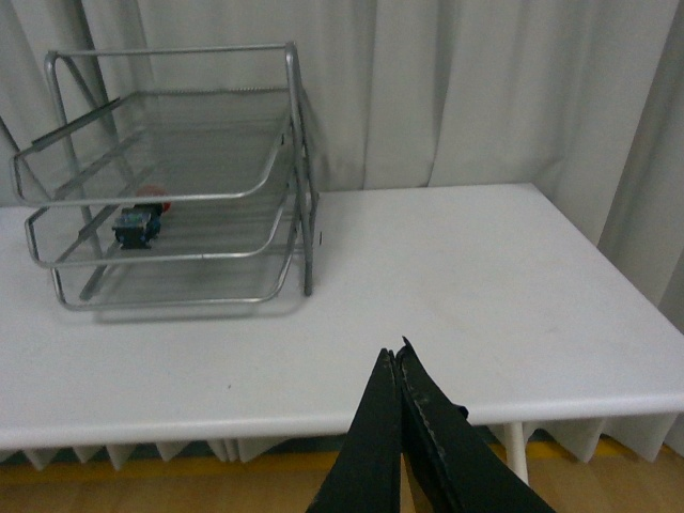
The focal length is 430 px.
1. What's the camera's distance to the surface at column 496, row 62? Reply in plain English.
It's 0.629 m away.
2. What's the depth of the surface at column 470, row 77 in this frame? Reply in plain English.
0.635 m or so.
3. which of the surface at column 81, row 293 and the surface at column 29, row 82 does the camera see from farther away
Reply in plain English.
Farther: the surface at column 29, row 82
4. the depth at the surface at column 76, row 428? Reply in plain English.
I'd say 0.378 m.
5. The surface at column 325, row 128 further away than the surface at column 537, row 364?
yes
